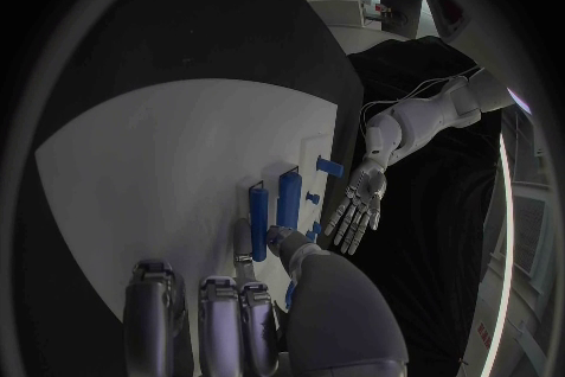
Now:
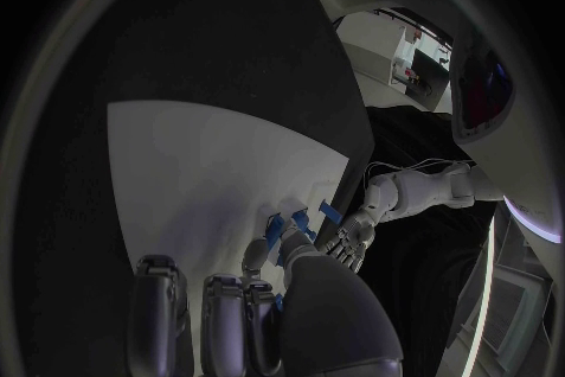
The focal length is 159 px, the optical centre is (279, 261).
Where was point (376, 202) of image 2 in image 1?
[379, 144]
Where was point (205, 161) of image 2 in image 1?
[148, 152]
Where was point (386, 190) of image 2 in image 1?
[387, 128]
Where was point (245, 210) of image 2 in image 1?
[220, 190]
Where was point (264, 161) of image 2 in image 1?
[226, 126]
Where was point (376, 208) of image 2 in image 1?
[380, 151]
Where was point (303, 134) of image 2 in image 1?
[270, 84]
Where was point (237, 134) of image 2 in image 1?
[179, 107]
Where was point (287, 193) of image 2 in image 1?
[270, 157]
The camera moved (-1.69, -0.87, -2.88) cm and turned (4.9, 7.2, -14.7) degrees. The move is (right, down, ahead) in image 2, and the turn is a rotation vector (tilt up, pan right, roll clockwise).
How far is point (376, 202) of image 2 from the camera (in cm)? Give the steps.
Same point in image 1: (379, 144)
Lens distortion: too large to triangulate
Estimated depth ≈ 38.1 cm
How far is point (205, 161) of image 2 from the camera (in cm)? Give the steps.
Same point in image 1: (148, 152)
Lens distortion: too large to triangulate
Estimated depth ≈ 8.3 cm
